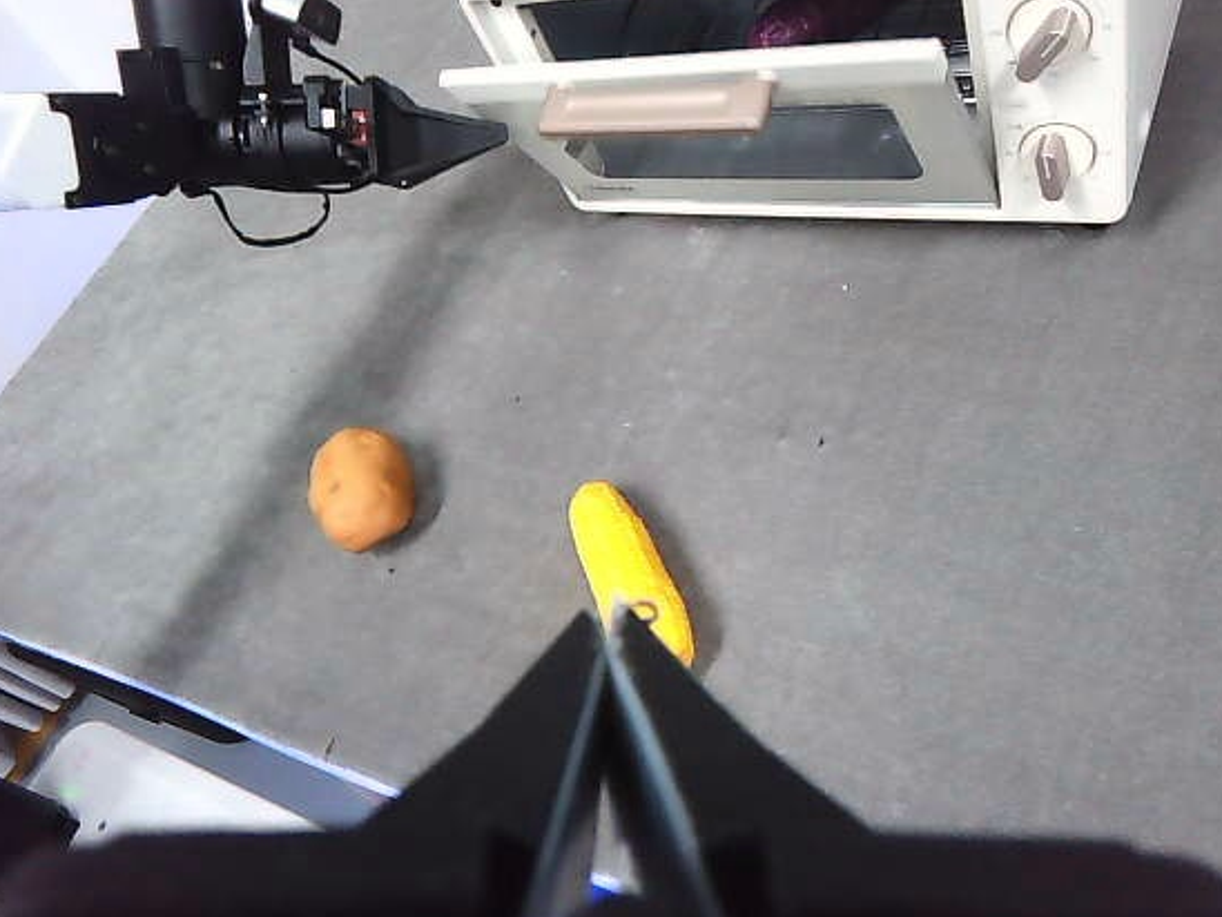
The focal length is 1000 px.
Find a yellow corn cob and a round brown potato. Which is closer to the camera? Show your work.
Yellow corn cob: at (621, 556), depth: about 53.2 cm
Round brown potato: at (362, 483), depth: about 61.6 cm
Depths: 53.2 < 61.6
Closer: yellow corn cob
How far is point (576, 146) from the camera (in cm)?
67.5
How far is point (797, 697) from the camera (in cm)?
49.3
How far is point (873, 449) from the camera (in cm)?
55.4
